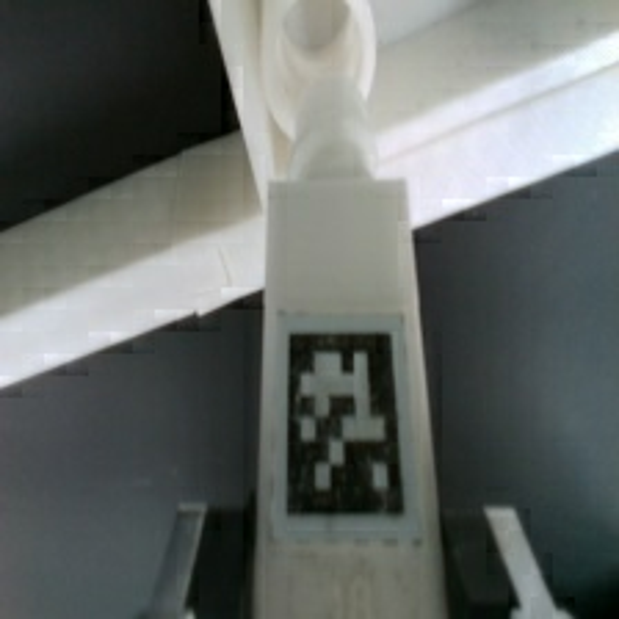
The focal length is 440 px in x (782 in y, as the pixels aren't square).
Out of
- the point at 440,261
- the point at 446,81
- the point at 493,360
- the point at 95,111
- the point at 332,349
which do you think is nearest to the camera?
the point at 332,349

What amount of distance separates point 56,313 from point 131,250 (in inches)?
1.27

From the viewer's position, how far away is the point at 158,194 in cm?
16.5

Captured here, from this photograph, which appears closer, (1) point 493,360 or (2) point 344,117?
(2) point 344,117

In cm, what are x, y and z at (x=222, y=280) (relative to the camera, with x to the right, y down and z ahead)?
(-3.4, -0.5, 16.0)

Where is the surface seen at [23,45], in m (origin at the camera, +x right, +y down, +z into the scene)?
(-0.098, -0.049, 0.148)

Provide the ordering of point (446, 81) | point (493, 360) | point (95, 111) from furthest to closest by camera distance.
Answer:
point (493, 360), point (95, 111), point (446, 81)

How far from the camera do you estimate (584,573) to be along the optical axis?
1.320 ft

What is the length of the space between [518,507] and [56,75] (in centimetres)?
33.0

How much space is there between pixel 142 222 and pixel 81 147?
0.100ft

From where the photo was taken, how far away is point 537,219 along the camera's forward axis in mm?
202

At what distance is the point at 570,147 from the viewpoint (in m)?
0.146

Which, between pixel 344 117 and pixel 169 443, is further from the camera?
pixel 169 443

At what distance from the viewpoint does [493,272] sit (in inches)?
8.46

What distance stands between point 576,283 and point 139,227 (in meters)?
0.208

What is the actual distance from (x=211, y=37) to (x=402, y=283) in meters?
0.099

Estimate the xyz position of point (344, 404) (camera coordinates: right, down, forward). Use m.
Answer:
(0.005, 0.010, 0.077)

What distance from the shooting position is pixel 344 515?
7.2 cm

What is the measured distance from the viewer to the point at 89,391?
9.19 inches

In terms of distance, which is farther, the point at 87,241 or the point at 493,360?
the point at 493,360

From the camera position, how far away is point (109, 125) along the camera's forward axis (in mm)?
164

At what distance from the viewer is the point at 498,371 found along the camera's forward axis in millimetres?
252

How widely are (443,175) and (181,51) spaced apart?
0.094 m
